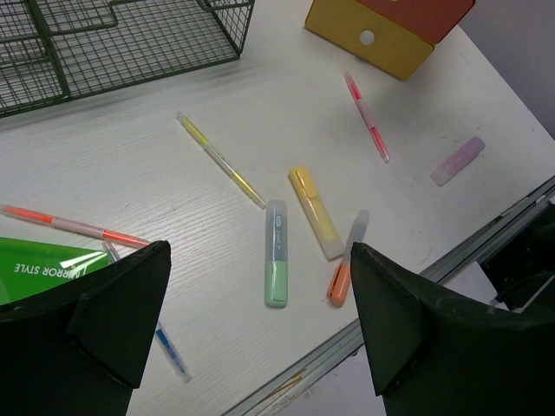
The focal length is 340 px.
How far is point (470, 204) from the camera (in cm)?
49.0
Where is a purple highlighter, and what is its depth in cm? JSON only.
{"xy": [469, 152], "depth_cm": 51.1}
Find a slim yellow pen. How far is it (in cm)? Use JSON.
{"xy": [187, 125], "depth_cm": 40.7}
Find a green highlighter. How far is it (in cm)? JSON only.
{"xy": [276, 211], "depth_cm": 39.0}
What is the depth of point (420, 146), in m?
0.504
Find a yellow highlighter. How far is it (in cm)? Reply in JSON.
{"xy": [305, 188], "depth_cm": 40.6}
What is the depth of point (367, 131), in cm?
48.6
